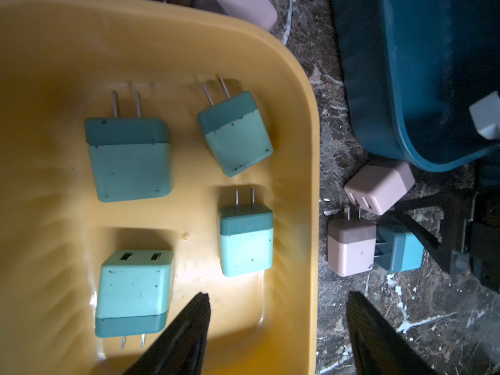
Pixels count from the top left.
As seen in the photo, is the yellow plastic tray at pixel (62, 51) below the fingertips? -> no
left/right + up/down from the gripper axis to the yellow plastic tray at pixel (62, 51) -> 0.110 m left, then 0.096 m up
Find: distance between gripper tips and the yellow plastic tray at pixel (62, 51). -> 0.158 m
